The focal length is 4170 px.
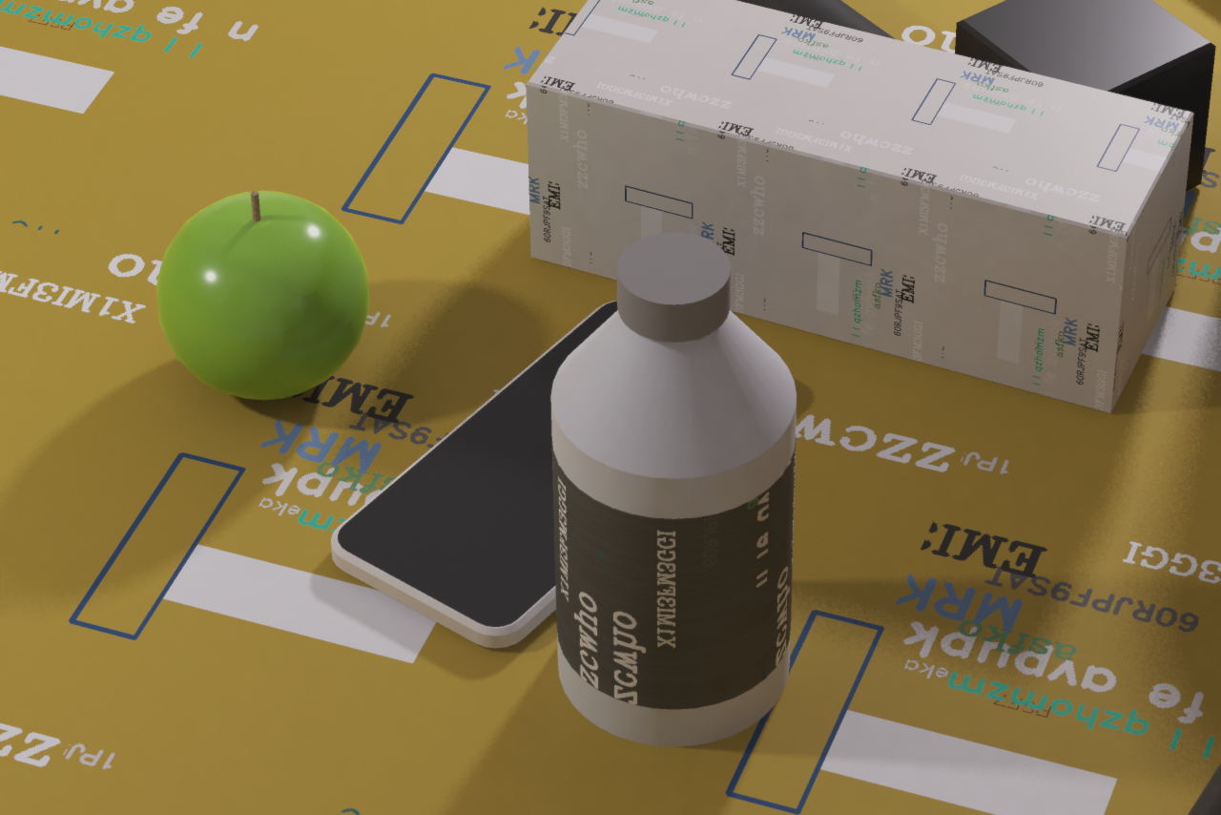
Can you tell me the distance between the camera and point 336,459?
1265 mm

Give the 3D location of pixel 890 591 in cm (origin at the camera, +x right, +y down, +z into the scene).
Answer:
(8.2, 5.4, 121.9)

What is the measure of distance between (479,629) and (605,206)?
170 millimetres

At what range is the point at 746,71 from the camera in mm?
1291

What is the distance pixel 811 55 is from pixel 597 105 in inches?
2.76

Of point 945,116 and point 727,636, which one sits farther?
point 945,116

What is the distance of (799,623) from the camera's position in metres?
1.21

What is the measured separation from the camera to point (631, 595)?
113.7cm

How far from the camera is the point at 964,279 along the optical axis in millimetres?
1265

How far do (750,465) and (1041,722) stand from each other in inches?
5.15

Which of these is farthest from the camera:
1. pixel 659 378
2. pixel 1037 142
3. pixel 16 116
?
pixel 16 116

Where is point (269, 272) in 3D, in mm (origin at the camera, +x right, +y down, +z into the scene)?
(-102, -40, 1245)

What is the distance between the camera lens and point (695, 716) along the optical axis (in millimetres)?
1166

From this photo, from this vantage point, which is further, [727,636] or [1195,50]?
[1195,50]

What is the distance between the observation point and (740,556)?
1132mm

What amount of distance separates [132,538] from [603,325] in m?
0.19

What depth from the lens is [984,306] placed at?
1269 millimetres
